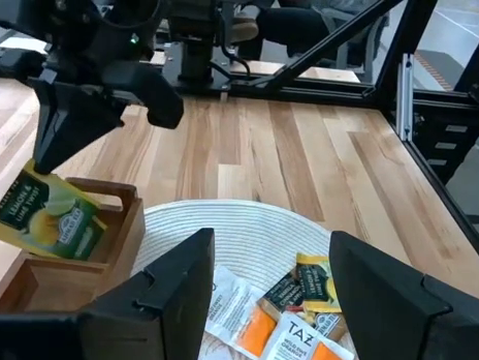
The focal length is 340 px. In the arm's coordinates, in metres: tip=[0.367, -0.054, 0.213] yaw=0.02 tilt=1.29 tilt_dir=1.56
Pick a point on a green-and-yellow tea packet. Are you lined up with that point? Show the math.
Green-and-yellow tea packet: pixel (45, 211)
Spot straight below the gripper: below the picture
Gap right in the picture ≈ -0.168 m
Gap up in the picture ≈ 0.134 m
Picture right, in the arm's axes = (cos(yaw), sin(yaw)) = (cos(0.02), sin(0.02)) = (1.000, 0.020)
Picture up, in the arm's axes = (-sin(yaw), cos(yaw)) = (-0.020, 1.000)
Move = gap right × picture right + gap up × picture up = -0.168 × (1.000, 0.020) + 0.134 × (-0.020, 1.000) = (-0.171, 0.131) m
New position = tip + move = (0.367, -0.054) + (-0.171, 0.131) = (0.196, 0.077) m
Distance to move = √((-0.171)² + 0.131²) = 0.215 m
Lined up (within 0.02 m)? 0.215 ≥ 0.02, so no
